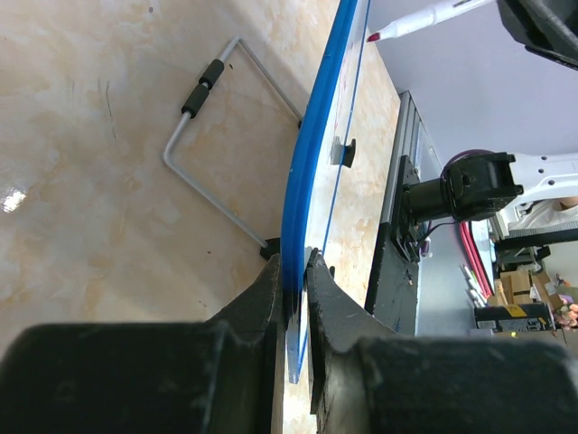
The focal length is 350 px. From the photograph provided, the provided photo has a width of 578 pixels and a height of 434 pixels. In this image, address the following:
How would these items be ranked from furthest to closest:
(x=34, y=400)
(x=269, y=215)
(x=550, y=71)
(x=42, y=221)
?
(x=550, y=71) > (x=269, y=215) > (x=42, y=221) > (x=34, y=400)

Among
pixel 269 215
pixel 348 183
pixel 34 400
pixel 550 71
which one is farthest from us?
pixel 550 71

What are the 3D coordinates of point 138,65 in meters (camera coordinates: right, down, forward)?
(-0.095, -0.093, 0.214)

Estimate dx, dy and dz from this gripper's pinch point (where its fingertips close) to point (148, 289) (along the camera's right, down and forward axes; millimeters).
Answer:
(-80, 20, 42)

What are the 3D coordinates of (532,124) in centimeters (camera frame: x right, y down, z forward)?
(49.9, -19.5, 73.0)

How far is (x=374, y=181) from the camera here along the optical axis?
0.499 meters

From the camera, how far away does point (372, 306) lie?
0.407 meters

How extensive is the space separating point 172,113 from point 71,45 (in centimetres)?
6.3

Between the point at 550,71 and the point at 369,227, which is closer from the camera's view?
the point at 369,227

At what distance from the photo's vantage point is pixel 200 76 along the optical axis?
0.251 metres

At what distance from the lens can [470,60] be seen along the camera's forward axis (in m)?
0.670

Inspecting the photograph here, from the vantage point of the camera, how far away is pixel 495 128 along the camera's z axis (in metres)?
0.757

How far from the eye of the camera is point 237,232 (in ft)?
0.836

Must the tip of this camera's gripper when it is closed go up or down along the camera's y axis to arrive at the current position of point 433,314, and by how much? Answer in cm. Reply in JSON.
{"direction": "down", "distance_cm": 14.1}

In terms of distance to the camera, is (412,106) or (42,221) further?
(412,106)

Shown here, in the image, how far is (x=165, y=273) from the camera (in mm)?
201

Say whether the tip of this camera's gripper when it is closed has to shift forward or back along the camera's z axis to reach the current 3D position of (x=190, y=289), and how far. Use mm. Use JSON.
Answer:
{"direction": "forward", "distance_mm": 64}

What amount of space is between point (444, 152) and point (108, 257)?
81.5 cm

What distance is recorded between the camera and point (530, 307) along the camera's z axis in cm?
72.8

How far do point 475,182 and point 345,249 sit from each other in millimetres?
222

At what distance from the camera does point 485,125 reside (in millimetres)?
758

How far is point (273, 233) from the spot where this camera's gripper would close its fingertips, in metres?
0.140

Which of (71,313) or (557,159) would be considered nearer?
(71,313)

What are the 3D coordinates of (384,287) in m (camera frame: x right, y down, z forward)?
(0.112, 0.087, 0.438)

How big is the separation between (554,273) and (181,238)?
4.980 metres

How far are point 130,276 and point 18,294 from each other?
0.161ft

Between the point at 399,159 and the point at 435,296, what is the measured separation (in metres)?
0.243
